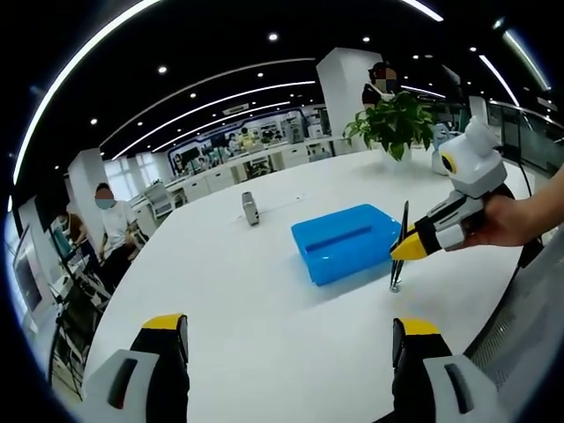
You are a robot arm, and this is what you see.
* **sensor-to-pixel x=331, y=79 distance:** 244cm
* **front-most of the blue rectangular container at x=344, y=241, the green plant at x=397, y=120:** the blue rectangular container
* **nearer to lens (the grey adapter at x=250, y=209 / the tweezers at x=396, y=272):** the tweezers
* **relative depth pixel x=328, y=196 wrt pixel x=406, y=322:** 49cm
* **pixel x=345, y=176 range from camera:** 72cm
* **larger camera distance pixel x=307, y=282 or pixel x=299, y=360:** pixel x=307, y=282
